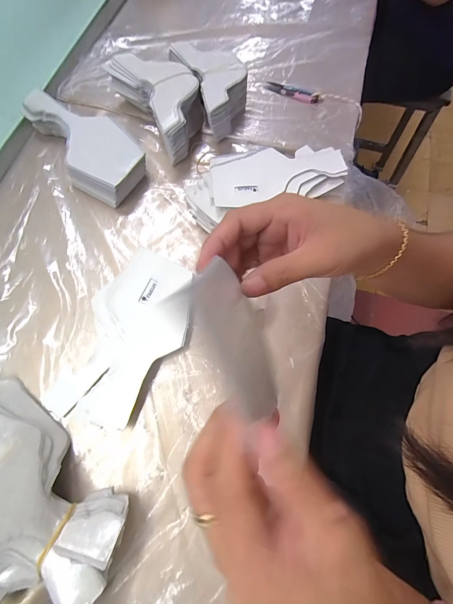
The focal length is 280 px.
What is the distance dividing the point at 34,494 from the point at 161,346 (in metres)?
0.18

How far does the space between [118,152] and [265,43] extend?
0.41 meters

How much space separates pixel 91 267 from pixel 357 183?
426mm

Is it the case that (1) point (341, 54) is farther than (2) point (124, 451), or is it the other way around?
(1) point (341, 54)

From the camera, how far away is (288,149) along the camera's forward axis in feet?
1.56

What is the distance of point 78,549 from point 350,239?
0.35m

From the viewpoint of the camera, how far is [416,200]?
1354 millimetres

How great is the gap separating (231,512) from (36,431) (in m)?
0.29

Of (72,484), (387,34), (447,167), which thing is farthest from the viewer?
(447,167)

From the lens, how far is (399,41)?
2.340 ft

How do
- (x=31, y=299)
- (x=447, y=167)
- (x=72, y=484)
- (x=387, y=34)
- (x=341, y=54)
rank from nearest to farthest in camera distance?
1. (x=72, y=484)
2. (x=31, y=299)
3. (x=341, y=54)
4. (x=387, y=34)
5. (x=447, y=167)

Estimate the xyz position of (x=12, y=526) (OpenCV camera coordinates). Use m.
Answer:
(-0.188, 0.198, 0.251)

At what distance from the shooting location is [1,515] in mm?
249

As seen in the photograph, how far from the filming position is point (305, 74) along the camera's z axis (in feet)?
1.76

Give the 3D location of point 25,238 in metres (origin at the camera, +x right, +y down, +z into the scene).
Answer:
(-0.291, -0.091, 0.412)

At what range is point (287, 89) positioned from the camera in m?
0.52

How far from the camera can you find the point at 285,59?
1.799ft

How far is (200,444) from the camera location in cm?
14.4

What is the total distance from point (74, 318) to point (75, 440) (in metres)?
0.15

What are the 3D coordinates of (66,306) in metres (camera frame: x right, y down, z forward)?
(-0.215, 0.006, 0.383)

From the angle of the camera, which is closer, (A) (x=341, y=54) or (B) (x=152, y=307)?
(B) (x=152, y=307)

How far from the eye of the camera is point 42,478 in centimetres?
27.8

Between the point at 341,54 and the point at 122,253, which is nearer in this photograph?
the point at 122,253
